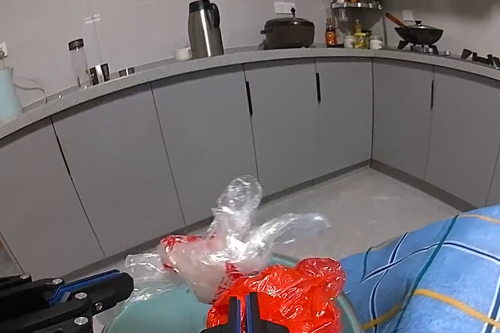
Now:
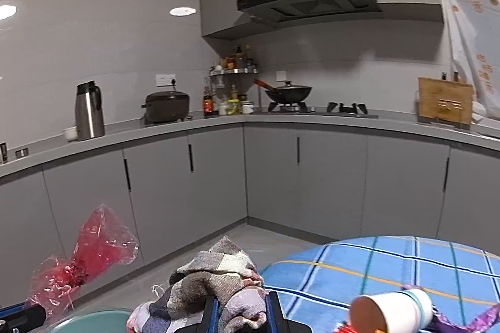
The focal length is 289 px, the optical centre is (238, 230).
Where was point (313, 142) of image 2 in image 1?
[448, 88]
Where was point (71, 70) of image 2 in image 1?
out of view
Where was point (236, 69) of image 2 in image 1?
[359, 3]
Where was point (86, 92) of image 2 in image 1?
[200, 10]
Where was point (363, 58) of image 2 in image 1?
[493, 9]
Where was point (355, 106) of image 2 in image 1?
[490, 58]
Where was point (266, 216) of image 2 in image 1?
[391, 162]
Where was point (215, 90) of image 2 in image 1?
[338, 24]
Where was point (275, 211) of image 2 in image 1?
[401, 157]
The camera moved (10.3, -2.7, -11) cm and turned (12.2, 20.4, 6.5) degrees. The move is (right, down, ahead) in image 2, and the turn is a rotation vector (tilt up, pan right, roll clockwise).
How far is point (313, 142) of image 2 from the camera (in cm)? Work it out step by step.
In image 1: (448, 88)
Lens distortion: too large to triangulate
Depth ≈ 148.8 cm
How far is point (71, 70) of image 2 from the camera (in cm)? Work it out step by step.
In image 1: out of view, so can't triangulate
Depth ≈ 131.5 cm
